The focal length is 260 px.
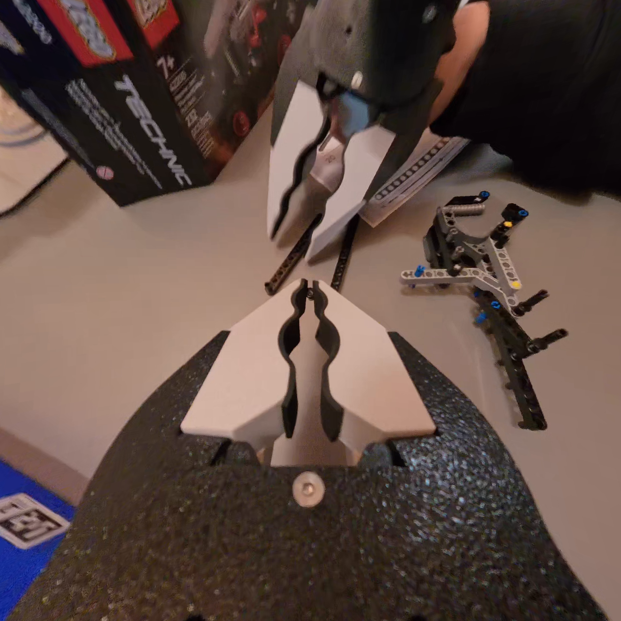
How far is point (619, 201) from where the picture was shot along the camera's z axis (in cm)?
23.1

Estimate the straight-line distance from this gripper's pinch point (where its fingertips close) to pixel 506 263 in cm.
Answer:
13.6

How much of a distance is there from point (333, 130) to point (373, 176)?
2.83 inches

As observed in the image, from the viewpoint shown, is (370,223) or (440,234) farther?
(370,223)

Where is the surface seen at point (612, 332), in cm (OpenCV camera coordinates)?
(22.8, 1.6, 19.6)

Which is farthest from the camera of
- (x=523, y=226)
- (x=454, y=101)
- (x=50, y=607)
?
(x=523, y=226)

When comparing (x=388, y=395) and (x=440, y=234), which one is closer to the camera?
(x=388, y=395)

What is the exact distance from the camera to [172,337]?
0.207 meters

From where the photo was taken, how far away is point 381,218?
0.773 ft

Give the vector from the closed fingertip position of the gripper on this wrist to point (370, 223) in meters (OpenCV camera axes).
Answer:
(0.054, -0.064, 0.082)

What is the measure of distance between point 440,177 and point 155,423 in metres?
0.290

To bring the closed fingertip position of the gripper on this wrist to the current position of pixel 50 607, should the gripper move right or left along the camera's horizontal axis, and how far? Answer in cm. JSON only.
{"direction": "left", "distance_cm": 3.9}

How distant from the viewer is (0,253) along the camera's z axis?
0.237 m

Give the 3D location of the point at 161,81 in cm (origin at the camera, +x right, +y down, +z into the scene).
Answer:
(-9.8, -15.1, 17.2)

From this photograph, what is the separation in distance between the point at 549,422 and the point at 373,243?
181 millimetres

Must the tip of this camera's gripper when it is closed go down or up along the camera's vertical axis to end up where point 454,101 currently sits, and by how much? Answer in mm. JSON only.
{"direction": "up", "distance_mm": 140}

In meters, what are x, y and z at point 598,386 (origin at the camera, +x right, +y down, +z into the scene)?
(0.204, 0.054, 0.185)

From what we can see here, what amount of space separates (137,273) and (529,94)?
1.064 ft

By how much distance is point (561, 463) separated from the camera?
0.560 feet

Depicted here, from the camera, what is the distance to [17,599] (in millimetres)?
105

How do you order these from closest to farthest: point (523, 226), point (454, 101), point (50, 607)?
point (50, 607), point (454, 101), point (523, 226)

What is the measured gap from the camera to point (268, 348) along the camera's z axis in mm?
89

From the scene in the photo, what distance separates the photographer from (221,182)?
25.5cm

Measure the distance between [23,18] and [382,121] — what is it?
0.644ft

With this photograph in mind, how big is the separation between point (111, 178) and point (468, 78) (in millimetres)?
285

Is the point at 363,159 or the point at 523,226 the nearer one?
the point at 363,159

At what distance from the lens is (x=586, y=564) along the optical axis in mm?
154
